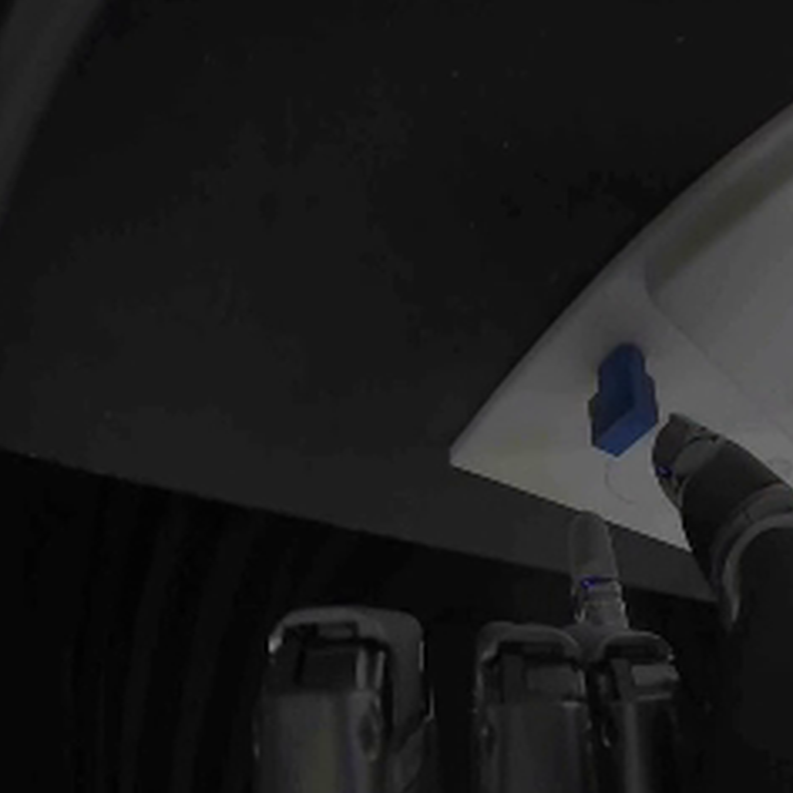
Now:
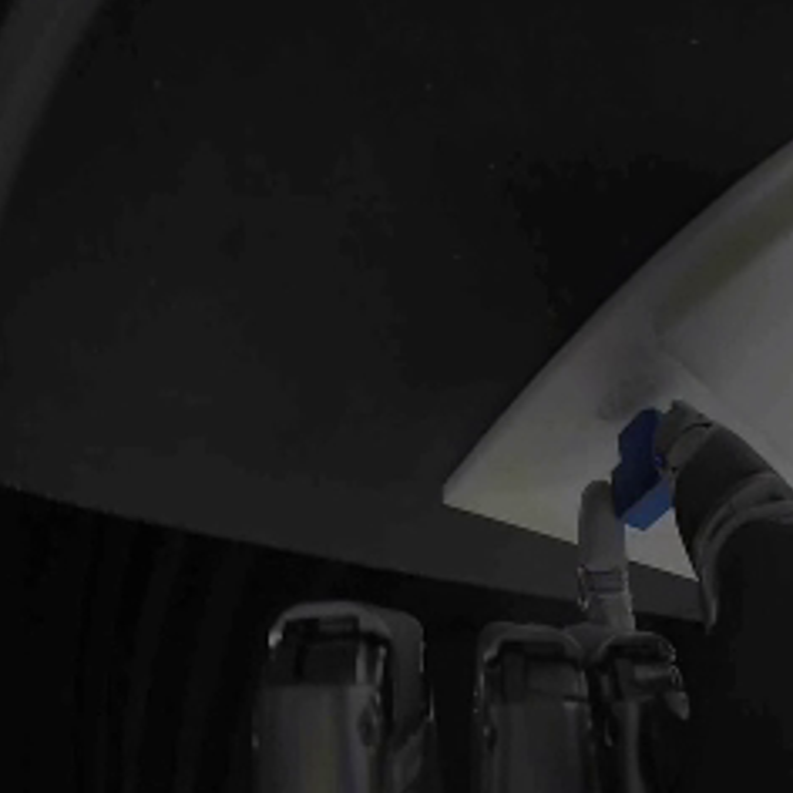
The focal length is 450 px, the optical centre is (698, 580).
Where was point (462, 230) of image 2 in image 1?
[477, 201]
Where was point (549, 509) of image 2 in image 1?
[547, 469]
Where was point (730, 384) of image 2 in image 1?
[716, 342]
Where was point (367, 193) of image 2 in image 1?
[394, 166]
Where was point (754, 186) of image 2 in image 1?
[735, 164]
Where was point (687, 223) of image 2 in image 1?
[676, 198]
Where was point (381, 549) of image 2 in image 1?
[386, 514]
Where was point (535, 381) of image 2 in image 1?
[539, 343]
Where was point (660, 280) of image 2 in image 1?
[652, 247]
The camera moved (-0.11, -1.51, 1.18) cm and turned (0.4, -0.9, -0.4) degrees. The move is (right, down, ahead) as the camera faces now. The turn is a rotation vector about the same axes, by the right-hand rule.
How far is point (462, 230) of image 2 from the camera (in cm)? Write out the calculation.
In image 1: (477, 201)
Lens distortion: too large to triangulate
Estimated depth: about 9.0 cm
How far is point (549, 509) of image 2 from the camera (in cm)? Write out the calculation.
In image 1: (547, 469)
Lens distortion: too large to triangulate
Estimated depth: about 19.1 cm
